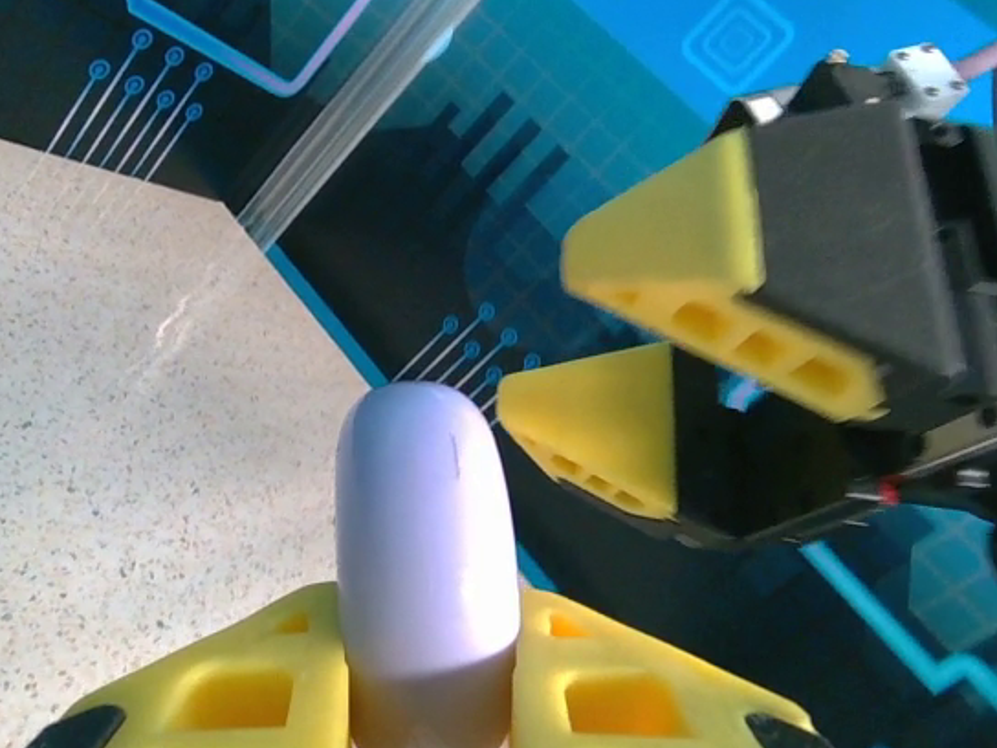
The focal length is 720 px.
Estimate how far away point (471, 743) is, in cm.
7.3
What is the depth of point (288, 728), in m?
0.060
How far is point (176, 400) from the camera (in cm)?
48.6
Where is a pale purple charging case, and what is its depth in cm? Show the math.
Location: (422, 574)
Edge pixels: (337, 586), (519, 577)
Size in the image = √((519 − 337)² + (586 − 577)²) = 182 px
Physical size ≈ 1.9 cm
Depth = focal length × physical size ÷ size in the image = 720 × 1.9 ÷ 182 = 7.5 cm
